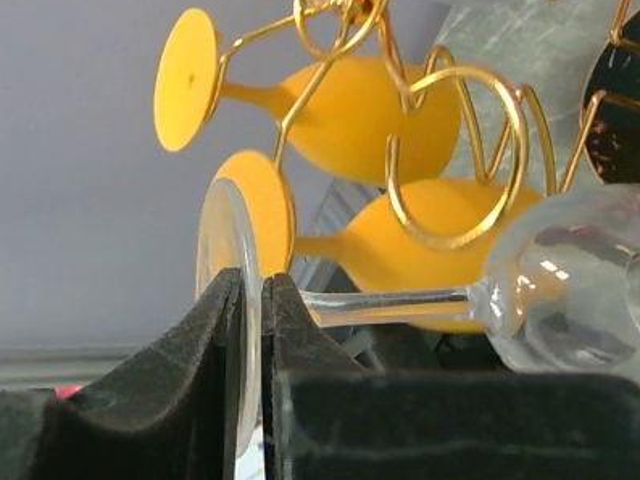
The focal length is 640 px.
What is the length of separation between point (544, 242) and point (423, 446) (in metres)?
0.16

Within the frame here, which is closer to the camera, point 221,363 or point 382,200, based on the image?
point 221,363

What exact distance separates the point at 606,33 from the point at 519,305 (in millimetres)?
370

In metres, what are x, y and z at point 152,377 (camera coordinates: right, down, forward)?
(-0.022, 0.018, 0.082)

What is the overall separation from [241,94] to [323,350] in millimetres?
270

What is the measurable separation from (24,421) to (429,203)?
0.28 meters

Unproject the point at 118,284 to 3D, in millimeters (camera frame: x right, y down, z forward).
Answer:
(-219, 48, 679)

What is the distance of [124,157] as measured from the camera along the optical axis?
0.59 metres

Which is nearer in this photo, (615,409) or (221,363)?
(615,409)

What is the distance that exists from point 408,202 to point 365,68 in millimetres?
102

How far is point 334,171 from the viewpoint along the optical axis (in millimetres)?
392

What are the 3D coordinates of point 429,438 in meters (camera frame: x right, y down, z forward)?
(0.006, 0.010, 0.033)

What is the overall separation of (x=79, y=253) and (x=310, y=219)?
0.858 feet

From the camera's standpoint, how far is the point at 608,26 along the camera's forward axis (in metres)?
0.47

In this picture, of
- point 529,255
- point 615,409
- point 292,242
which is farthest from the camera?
point 292,242

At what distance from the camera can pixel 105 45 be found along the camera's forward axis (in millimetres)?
514

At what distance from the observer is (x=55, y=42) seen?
49.5 centimetres

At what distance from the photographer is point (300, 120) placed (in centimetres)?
35.3

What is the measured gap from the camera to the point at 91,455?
0.03 m

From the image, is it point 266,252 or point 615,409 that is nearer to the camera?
point 615,409

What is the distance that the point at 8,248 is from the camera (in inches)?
23.51

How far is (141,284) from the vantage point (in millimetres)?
692

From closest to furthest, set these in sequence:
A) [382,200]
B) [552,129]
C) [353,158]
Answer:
[382,200] → [353,158] → [552,129]
